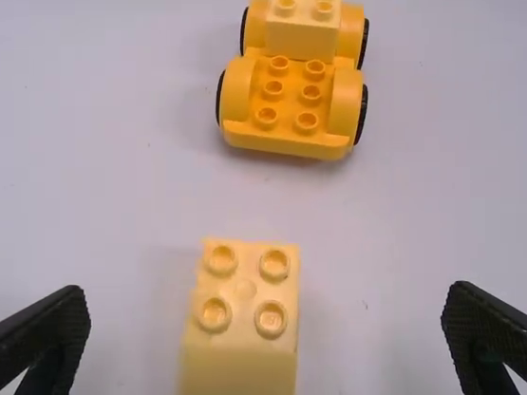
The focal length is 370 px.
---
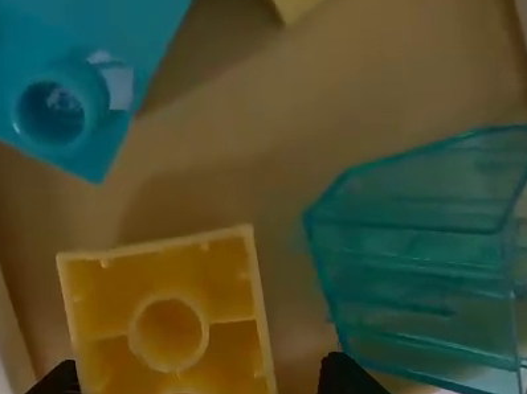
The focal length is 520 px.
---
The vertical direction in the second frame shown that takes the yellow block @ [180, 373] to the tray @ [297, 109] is up.
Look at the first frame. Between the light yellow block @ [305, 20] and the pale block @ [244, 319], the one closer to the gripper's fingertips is the pale block.
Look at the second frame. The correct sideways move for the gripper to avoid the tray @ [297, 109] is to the left.
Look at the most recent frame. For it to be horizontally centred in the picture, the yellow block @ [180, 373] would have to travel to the right.
